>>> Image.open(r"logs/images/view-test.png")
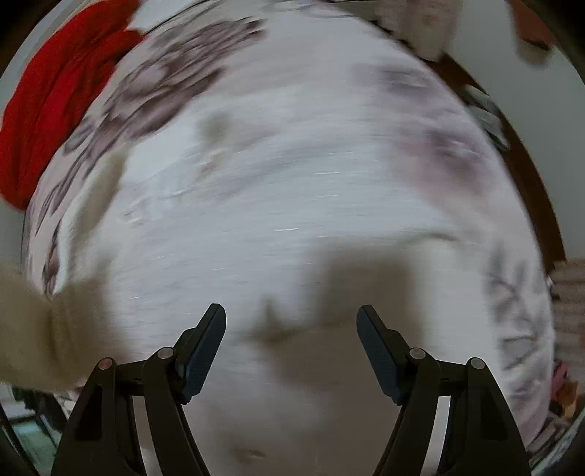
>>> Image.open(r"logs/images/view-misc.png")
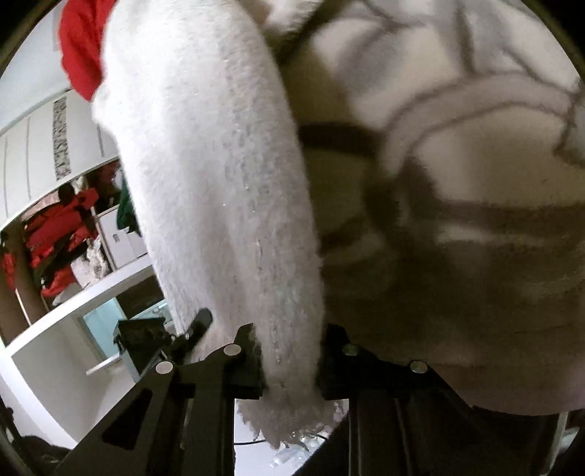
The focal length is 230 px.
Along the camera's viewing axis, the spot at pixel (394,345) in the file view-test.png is 7.7 cm out.
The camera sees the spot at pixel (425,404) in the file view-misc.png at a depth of 4.6 cm.
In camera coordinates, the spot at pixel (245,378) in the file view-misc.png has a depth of 6.8 cm.
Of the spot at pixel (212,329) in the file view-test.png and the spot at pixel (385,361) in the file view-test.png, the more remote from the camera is the spot at pixel (212,329) in the file view-test.png.
